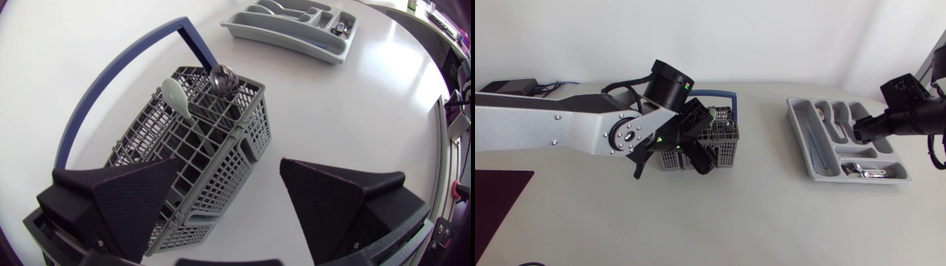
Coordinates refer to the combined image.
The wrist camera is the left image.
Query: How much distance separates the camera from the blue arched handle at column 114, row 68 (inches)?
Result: 4.2 in.
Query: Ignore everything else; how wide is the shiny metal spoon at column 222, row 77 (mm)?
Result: 27 mm.
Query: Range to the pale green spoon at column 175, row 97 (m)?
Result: 0.154 m.
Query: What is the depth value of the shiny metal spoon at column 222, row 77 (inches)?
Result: 6.5 in.
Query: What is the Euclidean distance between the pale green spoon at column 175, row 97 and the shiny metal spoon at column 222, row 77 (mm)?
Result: 51 mm.
